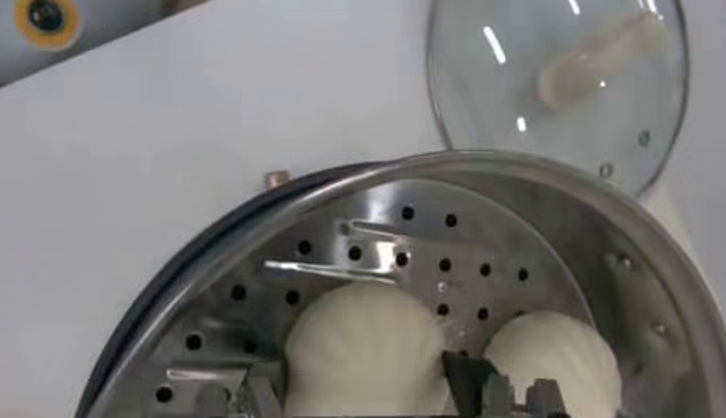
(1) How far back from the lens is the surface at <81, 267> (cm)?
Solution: about 33.3cm
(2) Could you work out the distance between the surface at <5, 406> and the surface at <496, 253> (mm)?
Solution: about 319mm
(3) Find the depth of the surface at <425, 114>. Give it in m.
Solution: about 0.433m
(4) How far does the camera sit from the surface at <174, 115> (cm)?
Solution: about 35.8cm
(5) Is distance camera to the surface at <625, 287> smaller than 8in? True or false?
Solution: false
